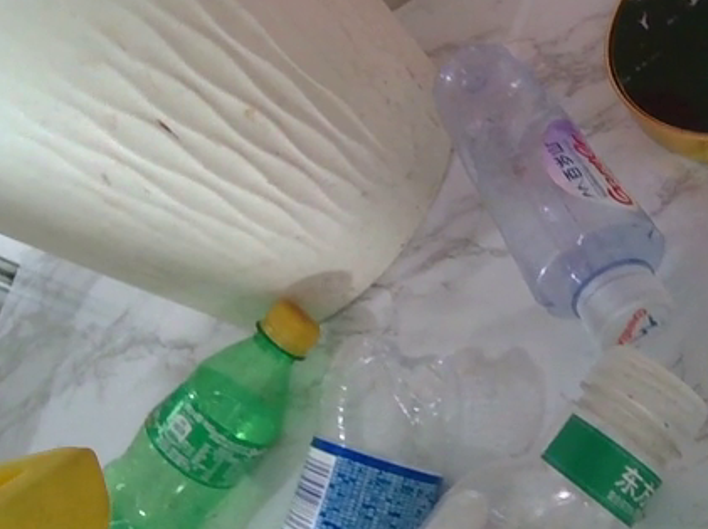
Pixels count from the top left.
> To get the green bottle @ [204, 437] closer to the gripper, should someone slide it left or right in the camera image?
right
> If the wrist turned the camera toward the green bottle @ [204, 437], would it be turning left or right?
left
